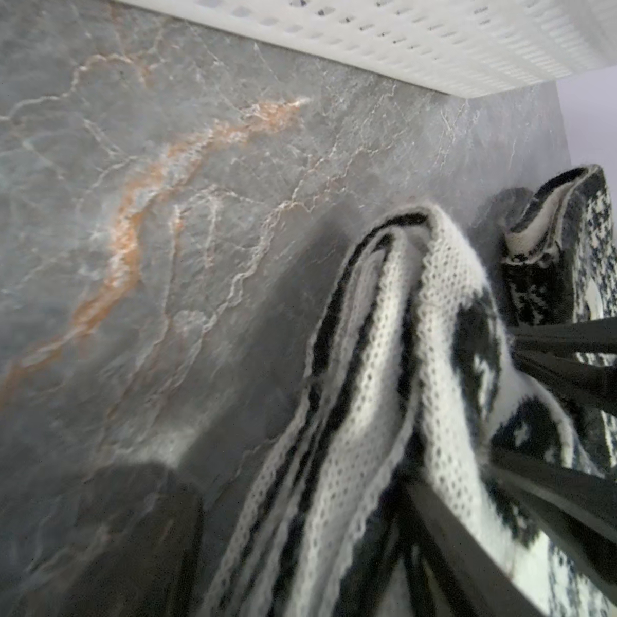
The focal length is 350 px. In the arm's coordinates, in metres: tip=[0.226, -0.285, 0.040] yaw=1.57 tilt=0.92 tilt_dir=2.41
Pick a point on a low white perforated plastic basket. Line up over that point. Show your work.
Low white perforated plastic basket: pixel (468, 48)
Going straight down, the gripper lands at: (293, 499)
Gap right in the image ≈ 0.089 m
Gap up in the image ≈ 0.171 m
Image right, in the arm's axes = (cos(yaw), sin(yaw)) = (cos(1.57), sin(1.57)) = (0.001, 1.000)
Image up, in the arm's axes = (-sin(yaw), cos(yaw)) = (-1.000, 0.001)
Move = gap right × image right + gap up × image up = 0.089 × (0.001, 1.000) + 0.171 × (-1.000, 0.001) = (-0.171, 0.089) m
Target = tip + move = (0.226, -0.285) + (-0.171, 0.089) = (0.055, -0.196) m
Distance to move = √((-0.171)² + 0.089²) = 0.193 m
Already lined up (within 0.02 m)? 0.193 ≥ 0.02, so no
